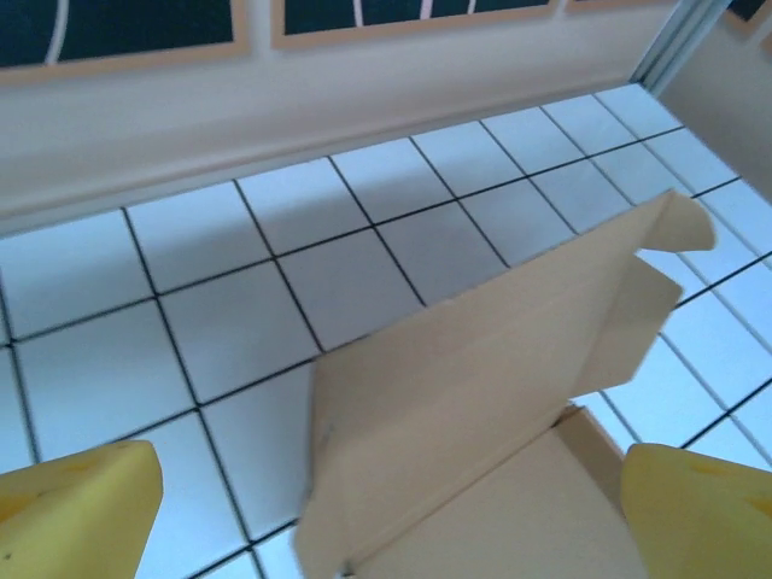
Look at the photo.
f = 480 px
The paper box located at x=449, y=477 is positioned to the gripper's right.
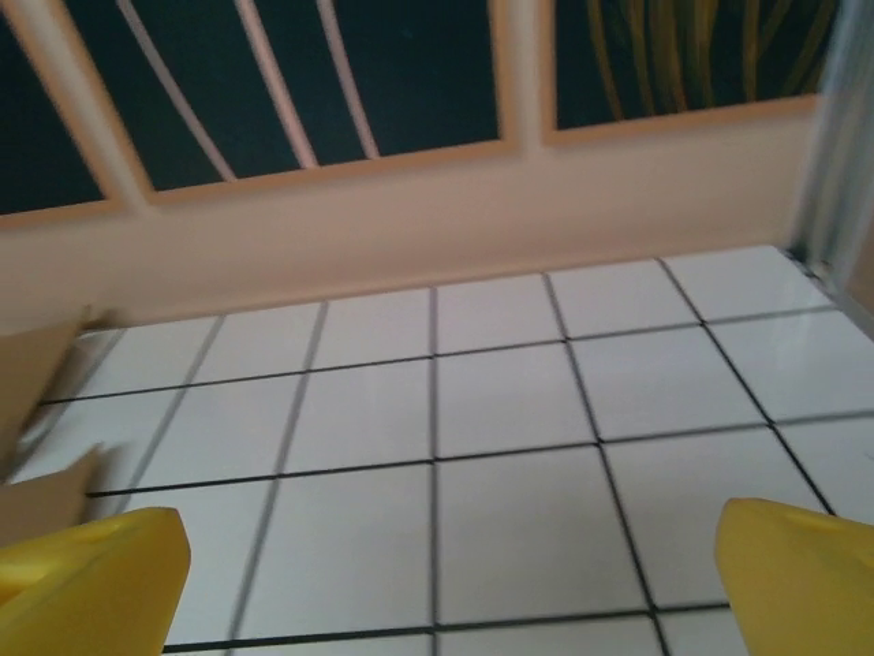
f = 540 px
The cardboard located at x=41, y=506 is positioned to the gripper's left.
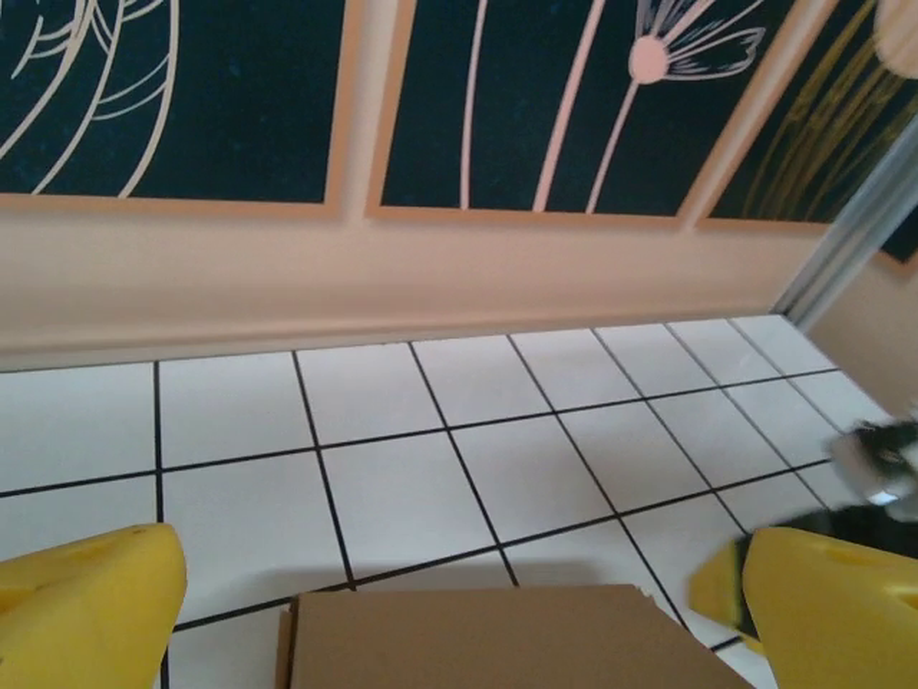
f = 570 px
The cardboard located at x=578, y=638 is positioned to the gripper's right.
